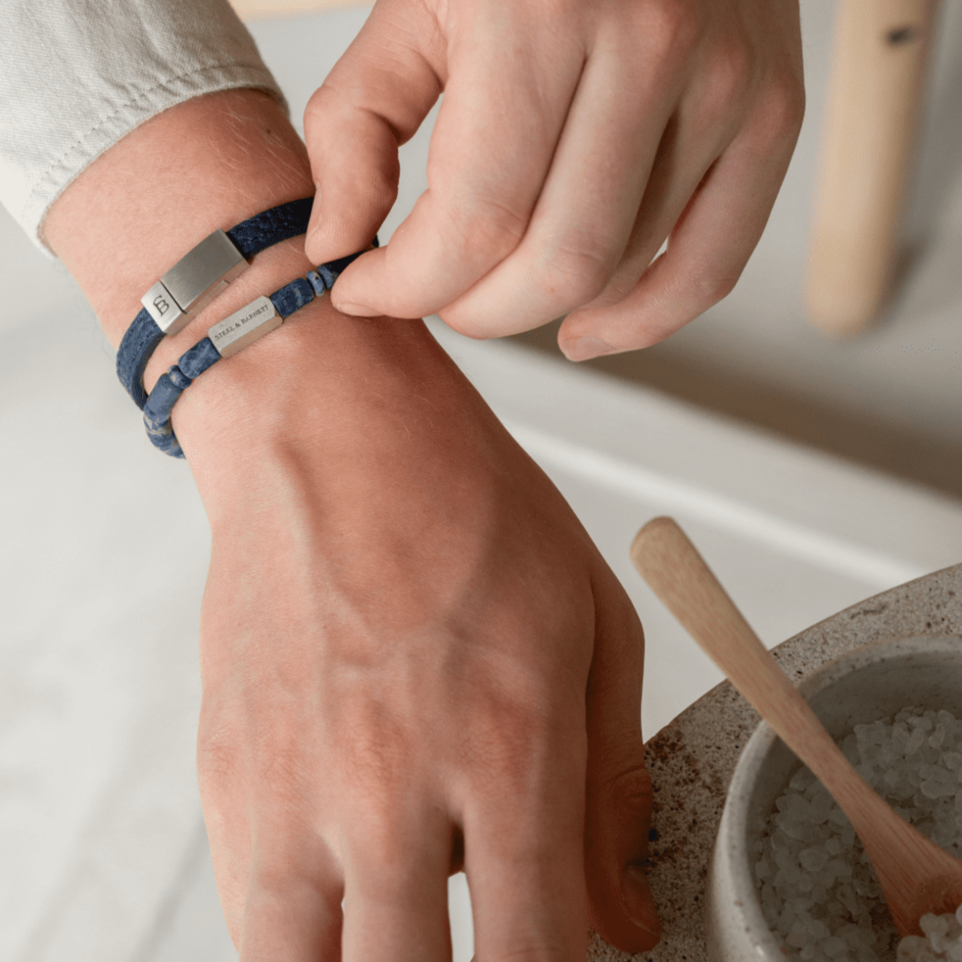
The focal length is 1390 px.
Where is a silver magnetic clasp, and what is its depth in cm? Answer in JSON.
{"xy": [194, 282], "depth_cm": 30.7}
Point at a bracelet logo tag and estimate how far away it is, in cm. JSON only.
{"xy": [245, 326], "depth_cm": 30.8}
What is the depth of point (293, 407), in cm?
31.2
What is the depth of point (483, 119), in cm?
24.8
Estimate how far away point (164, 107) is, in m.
0.322
